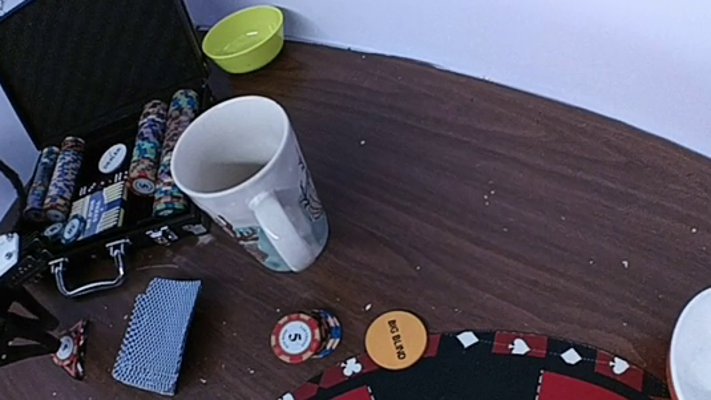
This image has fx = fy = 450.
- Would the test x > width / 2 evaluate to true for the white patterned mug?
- no
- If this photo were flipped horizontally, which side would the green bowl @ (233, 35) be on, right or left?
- right
